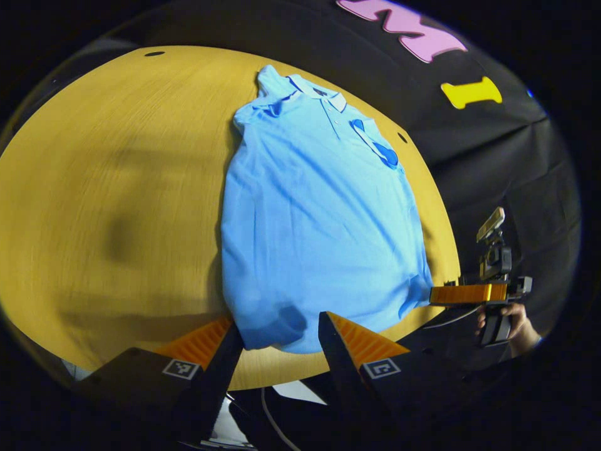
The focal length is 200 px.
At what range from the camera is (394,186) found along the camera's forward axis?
35.0 centimetres

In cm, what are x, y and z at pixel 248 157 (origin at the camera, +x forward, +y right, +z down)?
(18.1, -5.0, -7.6)

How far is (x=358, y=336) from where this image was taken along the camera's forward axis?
4.00 inches

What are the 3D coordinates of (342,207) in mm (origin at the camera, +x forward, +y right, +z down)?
(234, 50, -24)

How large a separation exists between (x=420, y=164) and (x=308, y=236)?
2.158 ft

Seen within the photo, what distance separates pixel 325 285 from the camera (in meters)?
0.180

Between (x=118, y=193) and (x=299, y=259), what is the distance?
17.2cm

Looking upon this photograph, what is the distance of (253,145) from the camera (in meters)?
0.191

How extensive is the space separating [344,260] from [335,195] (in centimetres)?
8.9

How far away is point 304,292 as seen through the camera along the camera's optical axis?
165 millimetres

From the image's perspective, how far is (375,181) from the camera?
1.025 ft

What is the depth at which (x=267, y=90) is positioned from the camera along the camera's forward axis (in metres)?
0.256

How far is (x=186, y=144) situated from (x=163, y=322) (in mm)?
183

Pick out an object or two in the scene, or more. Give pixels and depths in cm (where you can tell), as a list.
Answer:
- light blue polo shirt (313, 213): 20.5 cm
- yellow wooden table (99, 188)

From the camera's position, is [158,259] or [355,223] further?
[355,223]

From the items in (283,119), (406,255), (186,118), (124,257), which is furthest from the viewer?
(406,255)

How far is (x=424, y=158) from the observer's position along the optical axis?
2.552 ft

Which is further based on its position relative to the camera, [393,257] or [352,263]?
[393,257]
